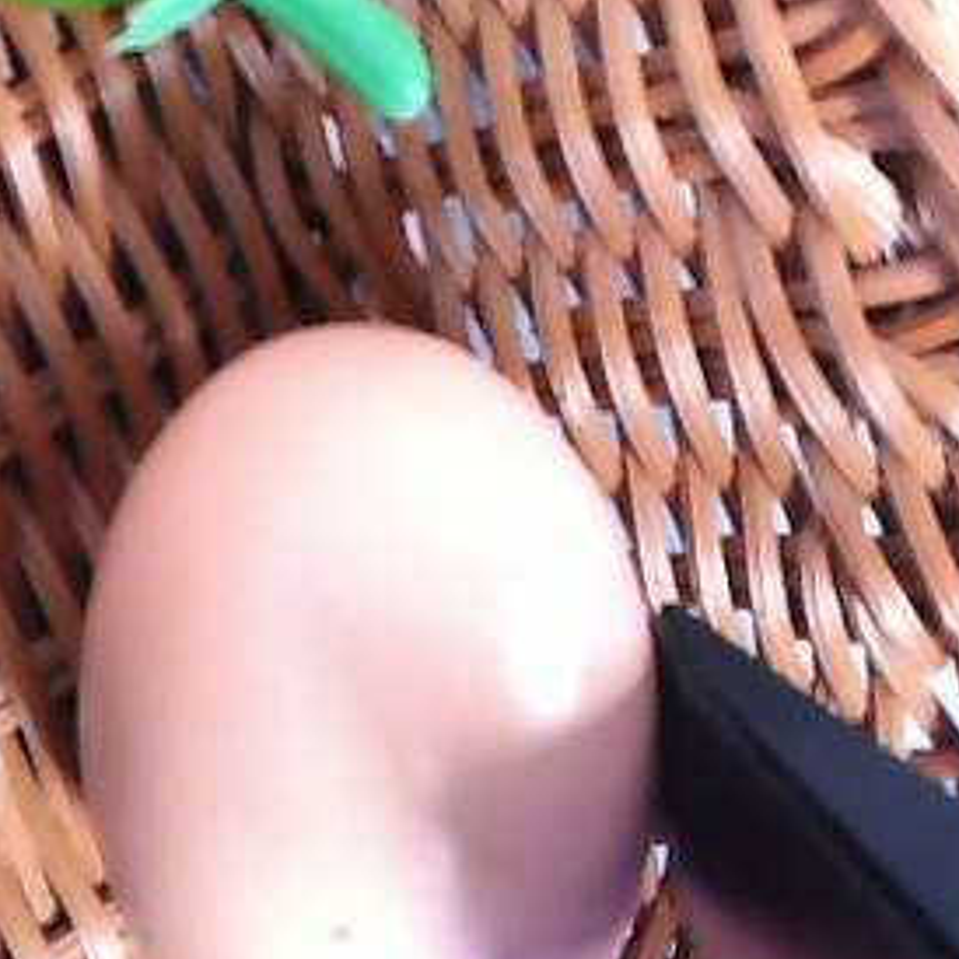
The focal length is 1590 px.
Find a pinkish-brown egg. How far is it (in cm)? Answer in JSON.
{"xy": [369, 673], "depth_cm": 10.2}
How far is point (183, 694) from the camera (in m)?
0.105
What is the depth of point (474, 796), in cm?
10.0
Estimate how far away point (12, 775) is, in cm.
13.5
